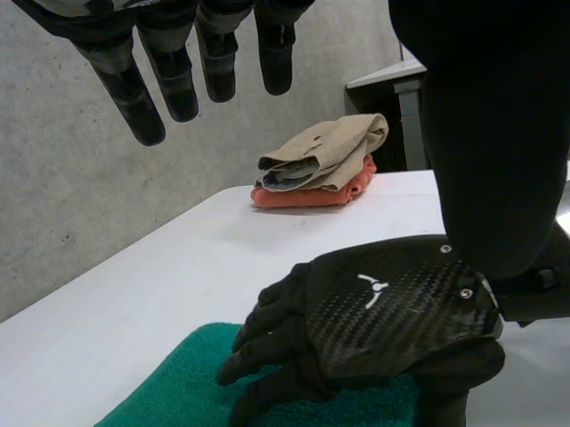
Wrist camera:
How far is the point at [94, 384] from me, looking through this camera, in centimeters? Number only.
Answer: 36.1
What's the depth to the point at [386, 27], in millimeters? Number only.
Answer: 2234
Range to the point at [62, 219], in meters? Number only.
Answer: 0.647
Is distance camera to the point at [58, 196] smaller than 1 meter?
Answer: yes
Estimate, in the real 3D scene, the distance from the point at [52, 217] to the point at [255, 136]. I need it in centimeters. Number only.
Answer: 64.5
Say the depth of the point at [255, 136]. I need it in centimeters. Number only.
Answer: 112.3
